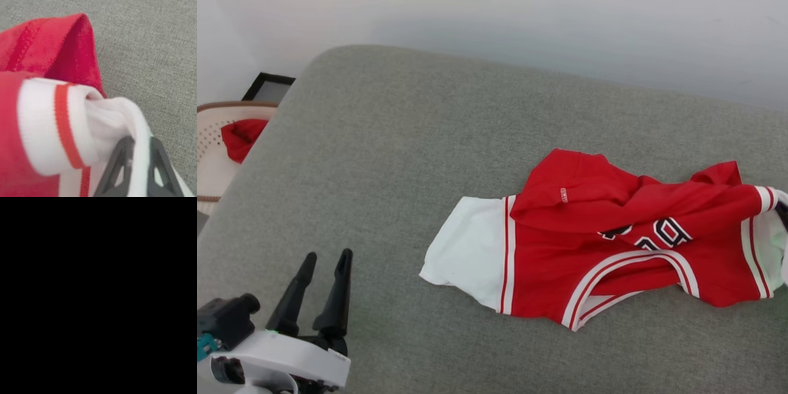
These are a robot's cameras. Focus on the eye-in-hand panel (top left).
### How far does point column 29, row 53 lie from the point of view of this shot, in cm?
13.5 centimetres

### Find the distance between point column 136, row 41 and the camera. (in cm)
21.2 centimetres

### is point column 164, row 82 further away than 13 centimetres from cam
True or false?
true

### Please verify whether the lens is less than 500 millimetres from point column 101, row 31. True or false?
true

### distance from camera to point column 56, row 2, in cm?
23.7 centimetres

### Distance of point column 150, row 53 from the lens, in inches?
8.1 inches

